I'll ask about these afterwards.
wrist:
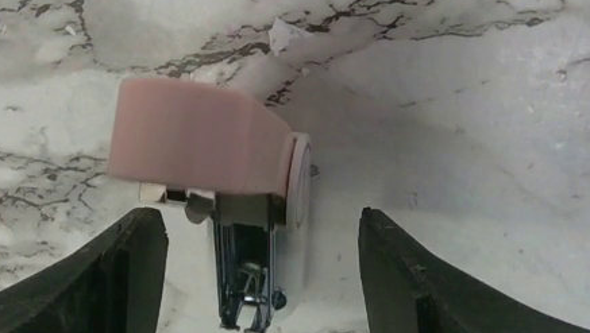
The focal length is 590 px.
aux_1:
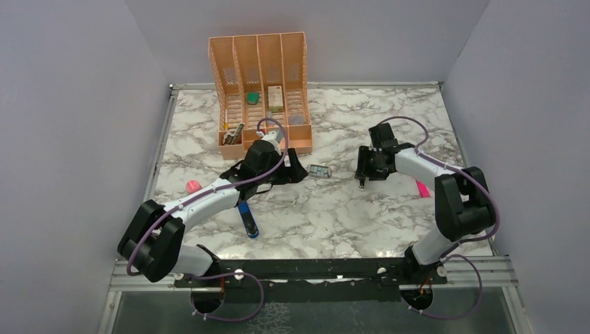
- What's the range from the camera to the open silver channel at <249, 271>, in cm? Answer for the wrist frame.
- Around 15.5 centimeters.
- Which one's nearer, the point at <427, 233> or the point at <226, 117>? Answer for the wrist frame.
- That's the point at <226, 117>.
